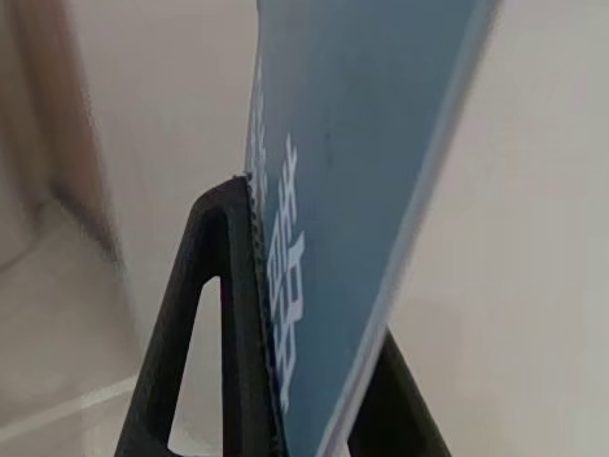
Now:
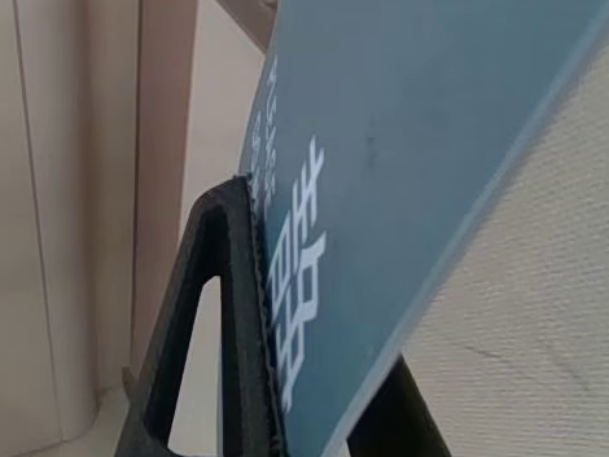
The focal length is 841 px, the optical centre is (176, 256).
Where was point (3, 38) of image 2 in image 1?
out of view
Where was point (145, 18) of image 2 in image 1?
out of view
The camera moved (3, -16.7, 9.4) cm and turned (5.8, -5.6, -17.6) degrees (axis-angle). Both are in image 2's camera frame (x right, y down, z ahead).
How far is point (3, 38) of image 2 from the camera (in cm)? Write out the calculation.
Match in image 1: out of view, so can't triangulate
Depth ≈ 64.7 cm
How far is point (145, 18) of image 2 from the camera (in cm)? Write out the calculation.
Match in image 1: out of view, so can't triangulate
Depth ≈ 66.8 cm
